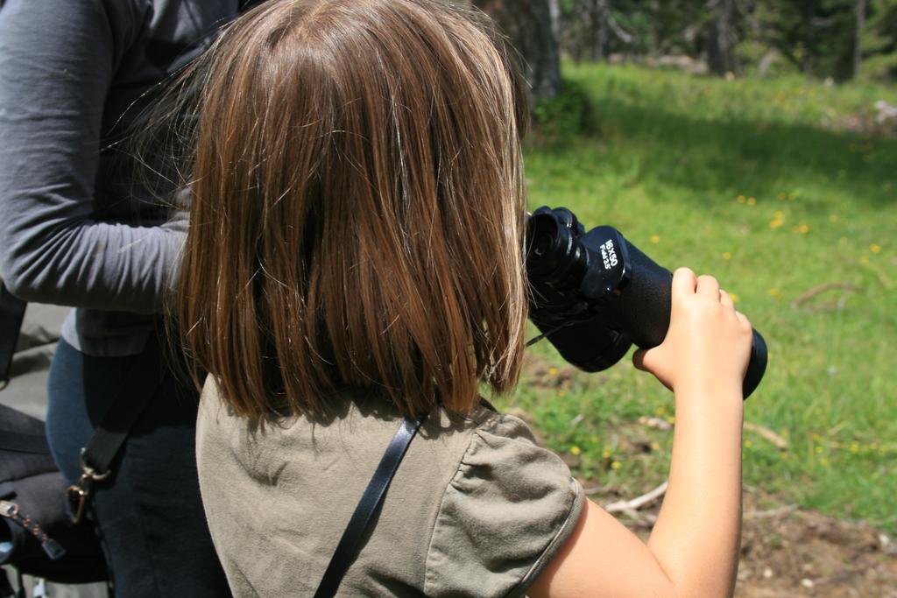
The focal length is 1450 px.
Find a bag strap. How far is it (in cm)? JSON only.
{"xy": [116, 426], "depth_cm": 116.1}
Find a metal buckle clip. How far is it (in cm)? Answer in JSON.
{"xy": [82, 489], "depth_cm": 116.8}
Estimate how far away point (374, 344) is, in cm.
98.7
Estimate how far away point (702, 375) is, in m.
1.045
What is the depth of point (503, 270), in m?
1.012
